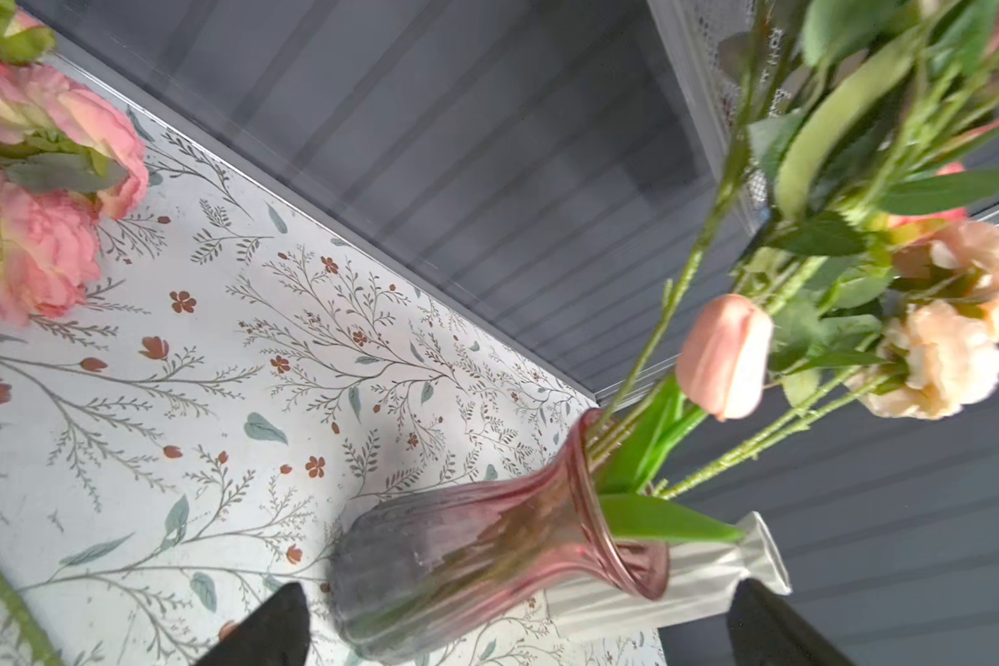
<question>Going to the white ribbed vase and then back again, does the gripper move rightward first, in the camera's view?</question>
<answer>Yes.</answer>
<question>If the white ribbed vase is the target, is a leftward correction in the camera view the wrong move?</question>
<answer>Yes.</answer>
